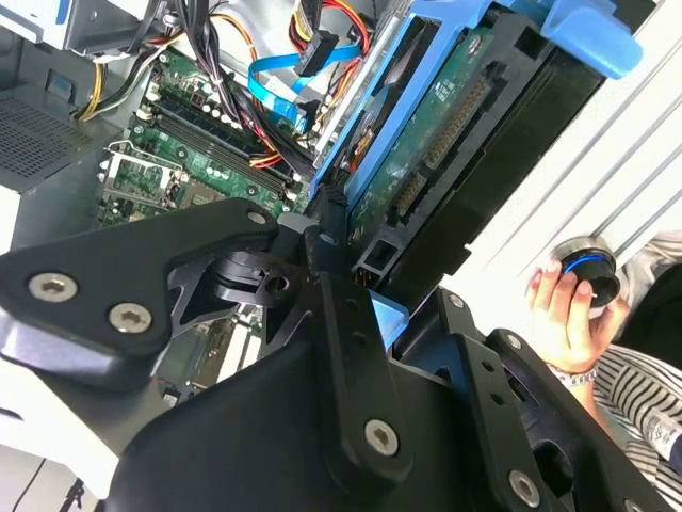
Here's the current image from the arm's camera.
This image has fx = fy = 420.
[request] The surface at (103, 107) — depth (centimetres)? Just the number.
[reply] 37.6
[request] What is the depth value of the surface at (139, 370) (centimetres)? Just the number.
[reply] 6.3
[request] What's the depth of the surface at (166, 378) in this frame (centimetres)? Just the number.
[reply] 40.6
